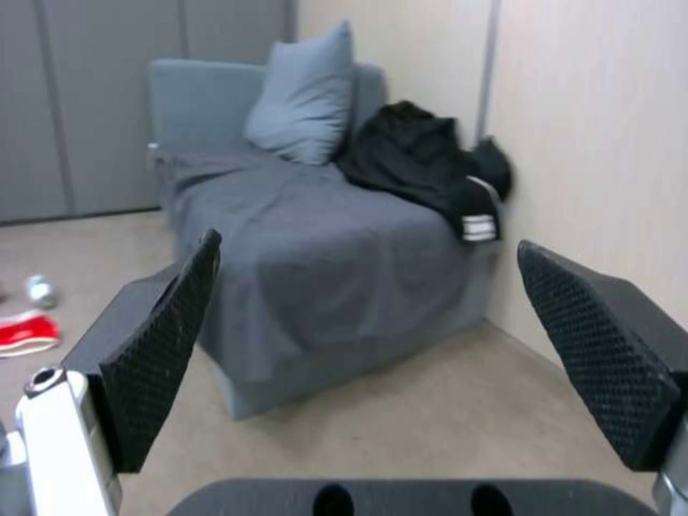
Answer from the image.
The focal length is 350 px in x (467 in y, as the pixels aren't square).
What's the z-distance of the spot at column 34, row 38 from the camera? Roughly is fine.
135 cm
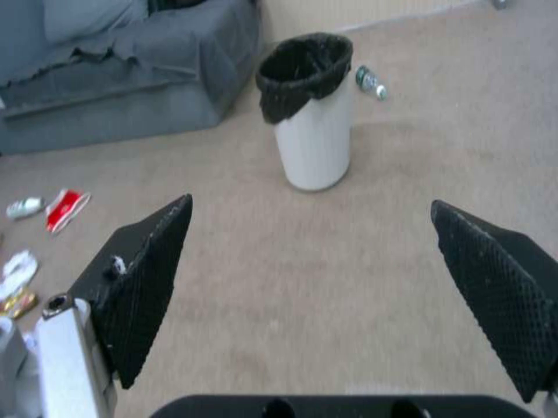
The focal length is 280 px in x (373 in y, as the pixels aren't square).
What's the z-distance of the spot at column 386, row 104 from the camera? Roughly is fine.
102 cm
